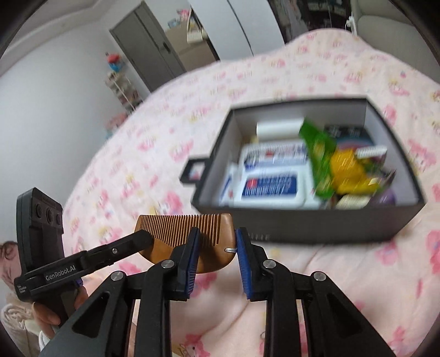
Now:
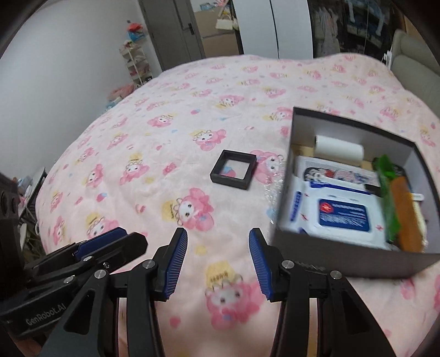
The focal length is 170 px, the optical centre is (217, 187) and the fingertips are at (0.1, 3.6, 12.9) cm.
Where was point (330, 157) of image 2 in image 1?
[275, 138]
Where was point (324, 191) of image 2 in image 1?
[255, 169]
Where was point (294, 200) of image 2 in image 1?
[225, 183]
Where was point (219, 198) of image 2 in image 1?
[186, 195]
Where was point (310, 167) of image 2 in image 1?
[252, 153]
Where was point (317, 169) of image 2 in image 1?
[258, 152]
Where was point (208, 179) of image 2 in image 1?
[179, 183]
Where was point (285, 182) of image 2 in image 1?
[212, 171]
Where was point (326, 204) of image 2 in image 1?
[253, 180]
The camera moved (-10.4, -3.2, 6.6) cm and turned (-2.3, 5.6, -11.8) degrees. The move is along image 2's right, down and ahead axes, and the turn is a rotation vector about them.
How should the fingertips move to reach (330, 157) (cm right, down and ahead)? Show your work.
Match in image 1: (275, 138)
Lens distortion: too large to triangulate
Estimated depth ~ 25.2 cm
Right of the camera ~ 20.4 cm
Down from the camera ~ -5.4 cm
From the fingertips = (right, down, depth) - fingertips = (20.4, -5.4, 25.2) - (0.1, 3.6, 12.9) = (20.3, -9.0, 12.3) cm
Would the fingertips close on that exact spot? no
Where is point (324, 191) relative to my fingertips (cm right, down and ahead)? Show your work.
Match in image 1: (255, 169)
Lens distortion: too large to triangulate
Estimated depth ~ 19.6 cm
Right of the camera ~ 14.4 cm
Down from the camera ~ 0.5 cm
From the fingertips = (right, down, depth) - fingertips = (14.4, 0.5, 19.6) - (0.1, 3.6, 12.9) = (14.3, -3.1, 6.7) cm
Would the fingertips close on that exact spot? no
